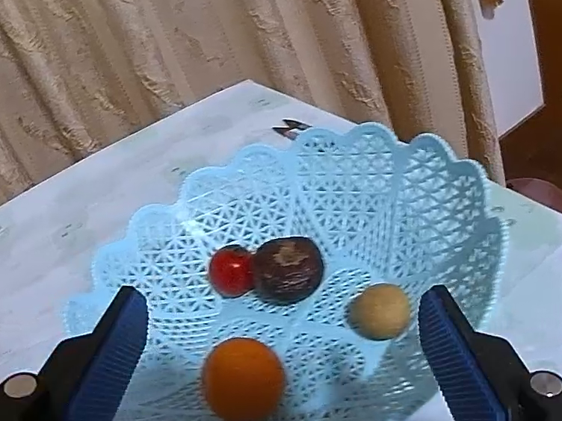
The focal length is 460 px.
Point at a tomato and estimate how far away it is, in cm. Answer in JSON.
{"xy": [230, 269], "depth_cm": 25.2}
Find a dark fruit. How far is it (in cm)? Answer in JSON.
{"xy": [288, 267], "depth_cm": 23.2}
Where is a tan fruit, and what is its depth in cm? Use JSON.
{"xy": [380, 310], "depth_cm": 19.1}
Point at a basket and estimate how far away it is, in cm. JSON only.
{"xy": [359, 172], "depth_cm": 26.6}
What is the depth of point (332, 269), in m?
0.254
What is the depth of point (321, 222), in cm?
27.6
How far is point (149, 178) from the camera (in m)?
0.461
